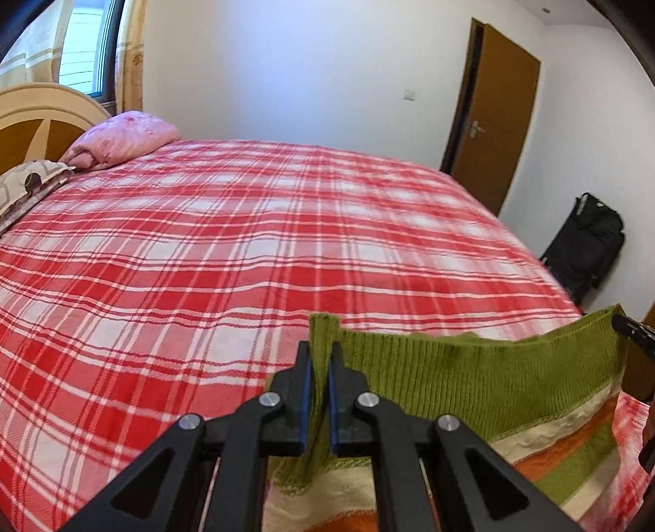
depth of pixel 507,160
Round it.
Around 200 cm.
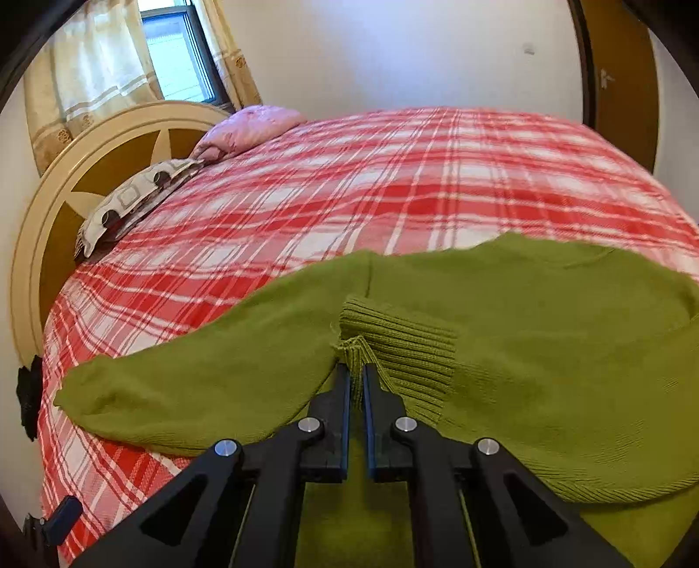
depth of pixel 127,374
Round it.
Around 20 cm.
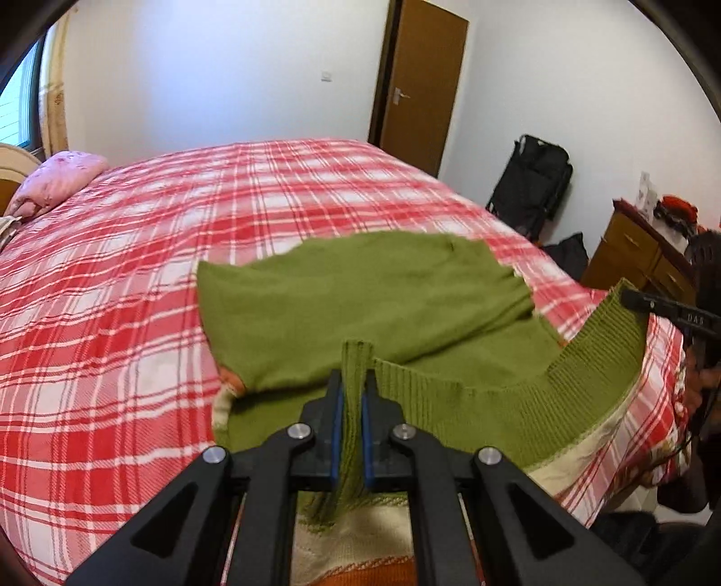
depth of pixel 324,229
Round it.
Around 44 cm.
